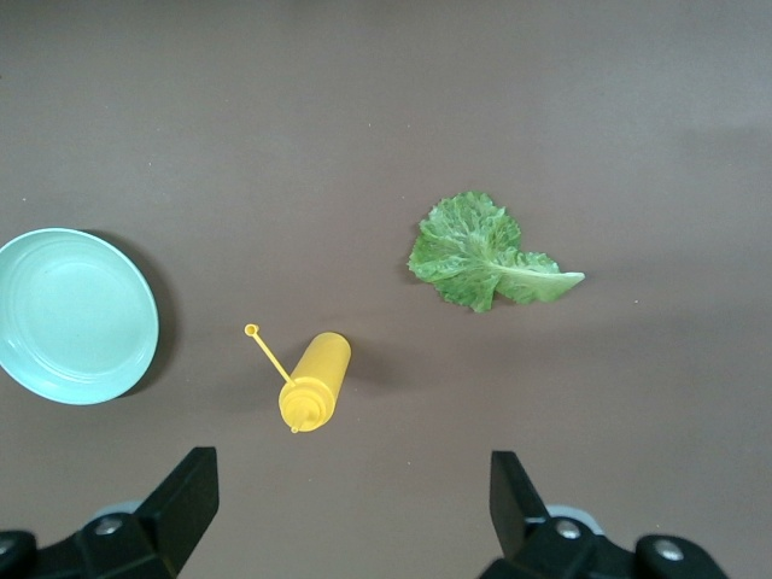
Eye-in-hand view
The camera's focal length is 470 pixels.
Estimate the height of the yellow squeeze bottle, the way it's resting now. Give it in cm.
It stands 15.6cm high.
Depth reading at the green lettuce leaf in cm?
About 48.5cm from the camera.
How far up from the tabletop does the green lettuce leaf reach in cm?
Its top is 3.4cm up.
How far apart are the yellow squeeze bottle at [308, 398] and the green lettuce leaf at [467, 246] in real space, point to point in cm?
Best guess: 22.5cm.
